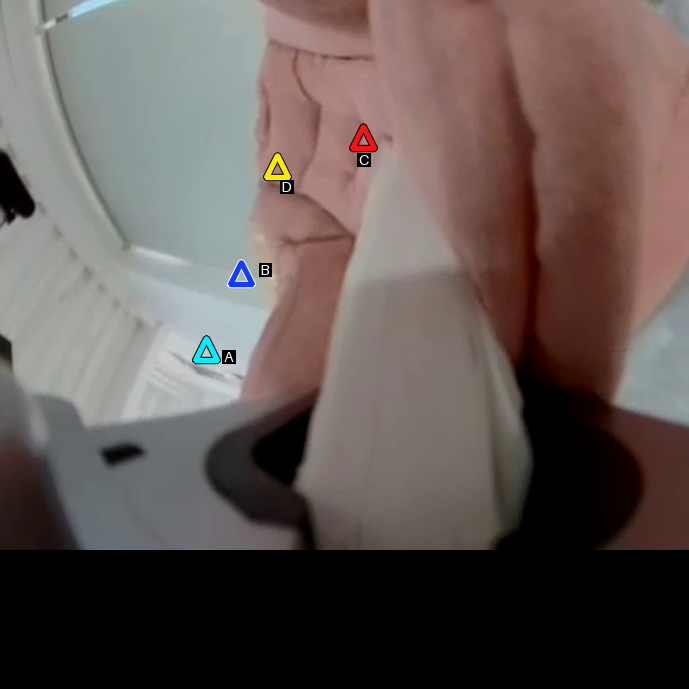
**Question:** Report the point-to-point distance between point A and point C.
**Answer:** approximately 320.9 cm

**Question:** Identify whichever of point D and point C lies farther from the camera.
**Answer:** point D

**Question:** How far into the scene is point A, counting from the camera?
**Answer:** approximately 294.3 cm

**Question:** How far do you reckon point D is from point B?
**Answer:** approximately 139.7 cm

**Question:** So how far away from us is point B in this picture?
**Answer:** approximately 188.6 cm

